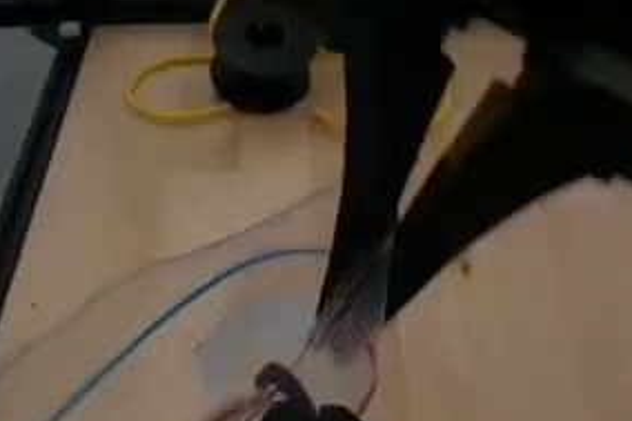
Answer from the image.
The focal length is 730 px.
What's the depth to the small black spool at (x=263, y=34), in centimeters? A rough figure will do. Approx. 46 centimeters
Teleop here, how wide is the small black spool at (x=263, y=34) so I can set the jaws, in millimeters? Approx. 59 millimeters
